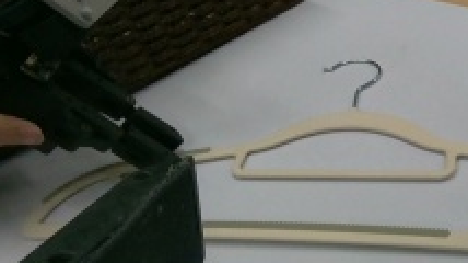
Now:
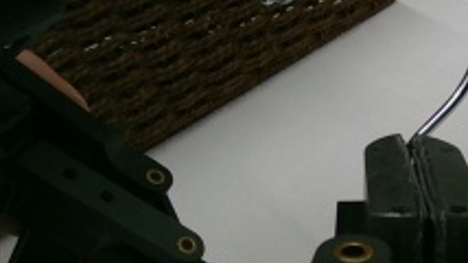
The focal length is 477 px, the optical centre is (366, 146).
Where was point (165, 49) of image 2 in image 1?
[147, 18]
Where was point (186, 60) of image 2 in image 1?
[161, 28]
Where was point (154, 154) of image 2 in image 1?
[140, 92]
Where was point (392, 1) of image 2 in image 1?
out of view
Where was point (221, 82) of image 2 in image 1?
[184, 46]
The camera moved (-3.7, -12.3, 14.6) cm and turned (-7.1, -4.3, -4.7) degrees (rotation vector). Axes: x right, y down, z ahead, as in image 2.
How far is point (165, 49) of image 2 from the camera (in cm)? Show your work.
In image 1: (147, 18)
Lens distortion: small
With the camera's turn undone = (147, 18) rotated by (7.1, 4.3, 4.7) degrees = (194, -59)
Parallax in y = -59 - 49 = -108 px
Pixels from centre = -59 - 146 = -205 px
Depth = (focal length * move down - pixels from centre * move ahead) / parallax = (477 * (-12.3) - (-205) * 14.6) / (-108) = (-5867.1 - (-2993)) / (-108) = -2874.1 / (-108) = 26.6 cm
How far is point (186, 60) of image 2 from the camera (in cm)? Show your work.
In image 1: (161, 28)
Lens distortion: small
With the camera's turn undone = (161, 28) rotated by (7.1, 4.3, 4.7) degrees = (208, -48)
Parallax in y = -48 - 60 = -108 px
Pixels from centre = -48 - 146 = -194 px
Depth = (focal length * move down - pixels from centre * move ahead) / parallax = (477 * (-12.3) - (-194) * 14.6) / (-108) = (-5867.1 - (-2832.4)) / (-108) = -3034.7 / (-108) = 28.1 cm
